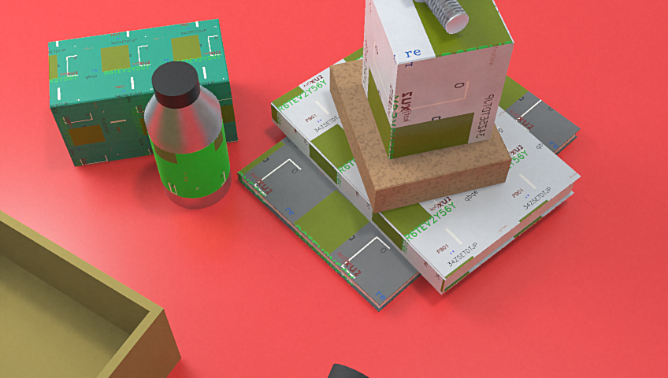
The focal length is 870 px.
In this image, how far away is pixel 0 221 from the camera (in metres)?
0.56

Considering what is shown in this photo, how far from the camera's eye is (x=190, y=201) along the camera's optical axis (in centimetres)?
64.1

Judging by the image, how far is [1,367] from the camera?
577 mm

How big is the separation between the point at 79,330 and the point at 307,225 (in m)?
0.17

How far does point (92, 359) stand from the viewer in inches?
22.86

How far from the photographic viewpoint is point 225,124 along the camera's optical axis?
0.66 meters

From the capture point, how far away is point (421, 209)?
611mm

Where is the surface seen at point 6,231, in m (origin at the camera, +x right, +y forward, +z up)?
(-0.212, 0.567, -0.027)

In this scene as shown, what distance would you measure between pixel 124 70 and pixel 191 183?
95mm

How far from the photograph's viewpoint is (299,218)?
0.63 metres

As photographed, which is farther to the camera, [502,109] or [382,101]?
[502,109]

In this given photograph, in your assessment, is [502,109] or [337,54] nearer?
[502,109]

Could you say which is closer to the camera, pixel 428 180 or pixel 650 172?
pixel 428 180

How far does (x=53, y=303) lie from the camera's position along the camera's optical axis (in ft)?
1.98

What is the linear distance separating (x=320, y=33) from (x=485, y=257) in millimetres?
255

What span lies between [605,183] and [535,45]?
146mm

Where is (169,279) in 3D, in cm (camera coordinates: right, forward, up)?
(-11.6, 61.7, -6.4)

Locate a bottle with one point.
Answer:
[187, 137]
